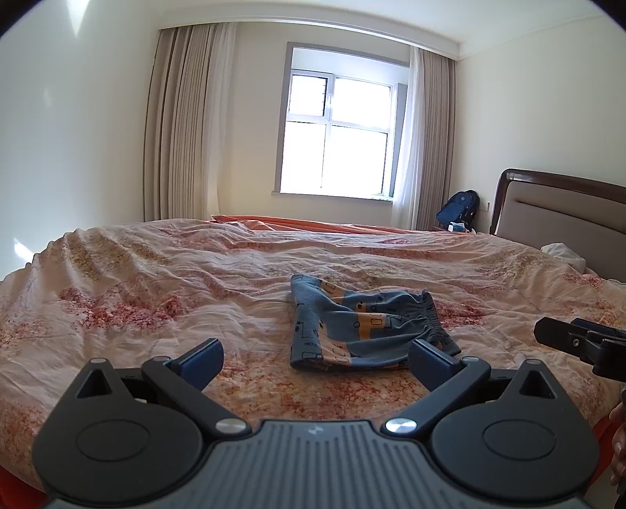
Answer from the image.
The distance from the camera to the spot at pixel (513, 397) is 0.061 meters.
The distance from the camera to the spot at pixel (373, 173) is 3.532 meters.
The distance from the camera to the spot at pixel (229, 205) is 2.744 meters.
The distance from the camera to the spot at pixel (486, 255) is 0.758 meters.
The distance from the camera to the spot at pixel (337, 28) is 2.159 meters.
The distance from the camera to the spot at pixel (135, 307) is 0.401 meters.
